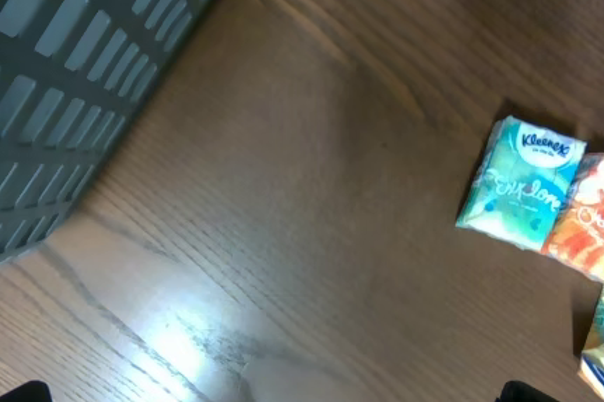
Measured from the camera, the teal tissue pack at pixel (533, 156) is eleven inches away.
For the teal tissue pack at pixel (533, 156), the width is two inches.
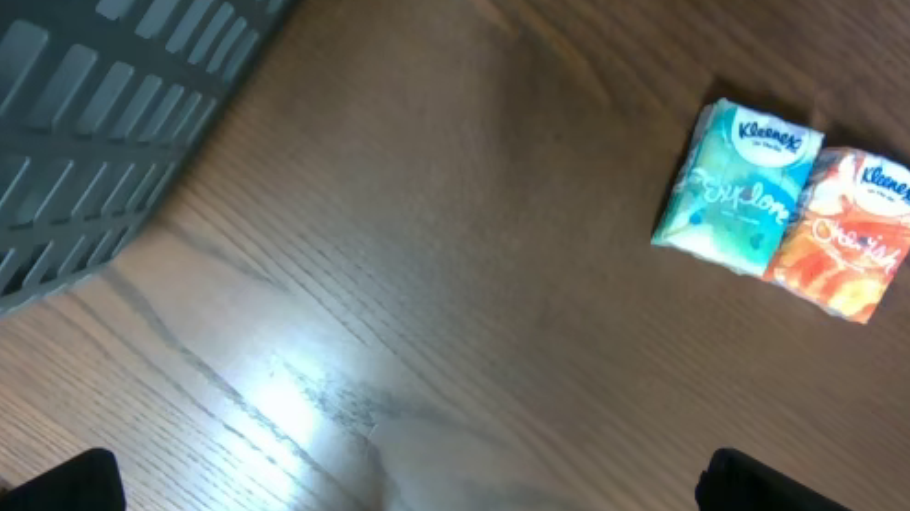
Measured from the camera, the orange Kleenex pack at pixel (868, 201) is eleven inches away.
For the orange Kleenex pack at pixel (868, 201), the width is two inches.
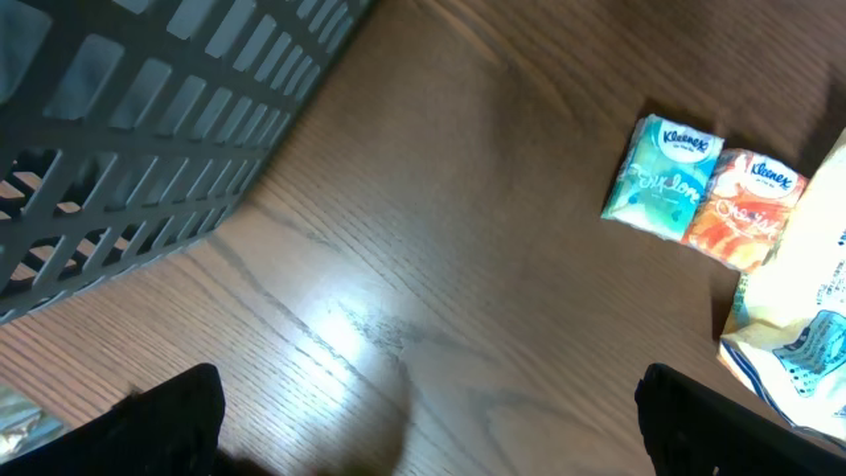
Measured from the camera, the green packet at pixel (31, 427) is fourteen inches away.
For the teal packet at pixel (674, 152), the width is two inches.
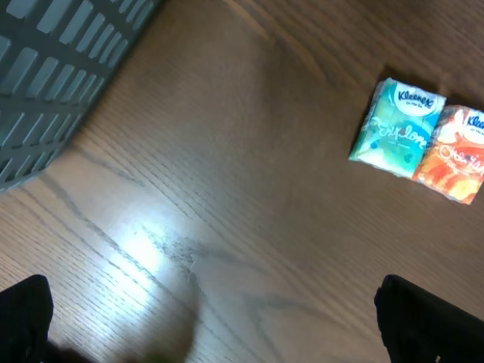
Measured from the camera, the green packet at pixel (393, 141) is eleven inches away.
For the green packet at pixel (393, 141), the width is two inches.
